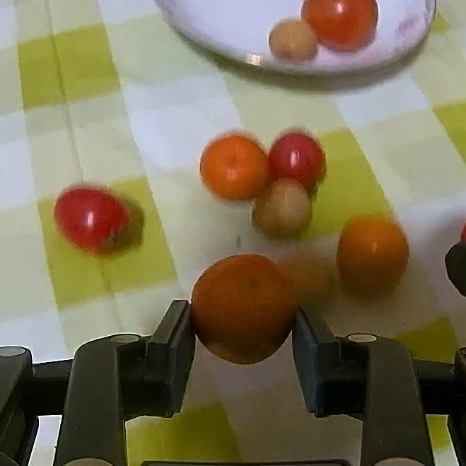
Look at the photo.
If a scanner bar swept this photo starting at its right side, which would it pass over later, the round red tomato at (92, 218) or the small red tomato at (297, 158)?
the round red tomato
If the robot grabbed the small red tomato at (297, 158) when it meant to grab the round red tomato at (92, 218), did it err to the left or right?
right
